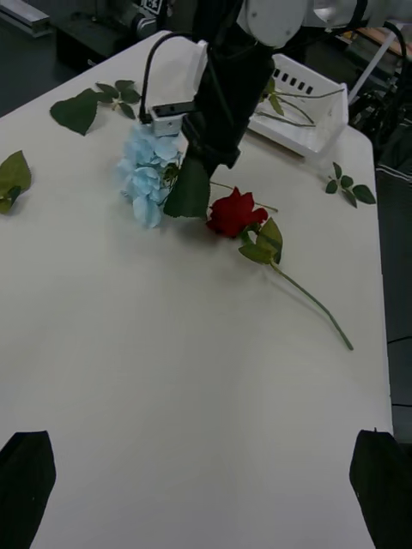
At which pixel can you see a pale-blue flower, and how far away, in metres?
[146, 172], 0.455 metres

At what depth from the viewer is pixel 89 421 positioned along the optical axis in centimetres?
33.2

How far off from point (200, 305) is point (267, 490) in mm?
225

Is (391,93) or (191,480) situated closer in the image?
(191,480)

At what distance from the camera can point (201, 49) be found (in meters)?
0.71

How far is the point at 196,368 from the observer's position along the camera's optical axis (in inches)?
15.81

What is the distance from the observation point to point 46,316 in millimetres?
378

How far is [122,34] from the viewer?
213.7 cm

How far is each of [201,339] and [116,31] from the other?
2472 millimetres

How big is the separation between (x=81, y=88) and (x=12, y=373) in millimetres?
579

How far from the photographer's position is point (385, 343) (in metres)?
0.52

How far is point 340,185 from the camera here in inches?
30.90

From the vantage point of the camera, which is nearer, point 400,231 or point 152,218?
point 152,218

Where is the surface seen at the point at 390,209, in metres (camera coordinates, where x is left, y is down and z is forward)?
(-1.350, -0.474, 2.429)

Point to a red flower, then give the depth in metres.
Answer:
(233,212), 0.510 metres

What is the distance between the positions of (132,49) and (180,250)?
25.69 inches

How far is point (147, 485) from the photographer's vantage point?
317mm

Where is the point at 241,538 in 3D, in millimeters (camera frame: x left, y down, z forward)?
(-36, 252, 317)

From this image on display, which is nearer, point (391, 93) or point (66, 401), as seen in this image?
point (66, 401)
